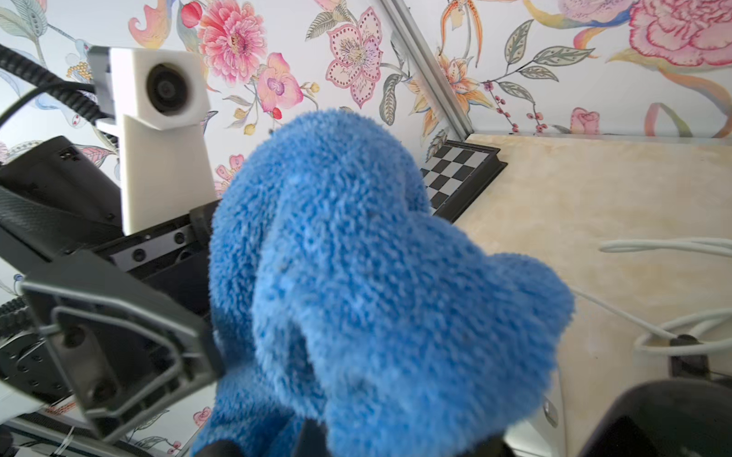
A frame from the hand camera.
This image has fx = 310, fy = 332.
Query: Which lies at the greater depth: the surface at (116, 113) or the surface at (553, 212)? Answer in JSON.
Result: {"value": "surface at (553, 212)"}
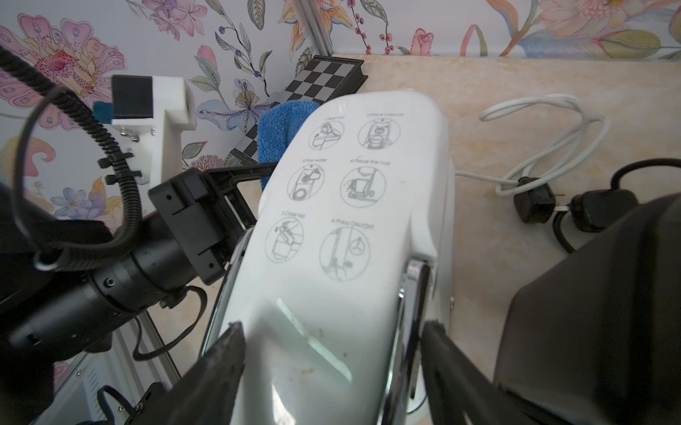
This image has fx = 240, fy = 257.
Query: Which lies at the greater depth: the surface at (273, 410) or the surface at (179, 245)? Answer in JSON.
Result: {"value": "surface at (179, 245)"}
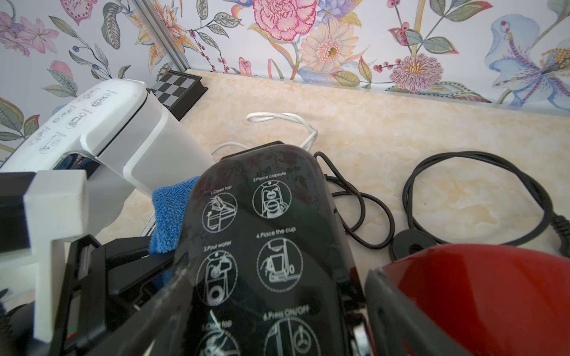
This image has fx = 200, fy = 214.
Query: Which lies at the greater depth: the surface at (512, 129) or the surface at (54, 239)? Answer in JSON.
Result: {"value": "surface at (512, 129)"}
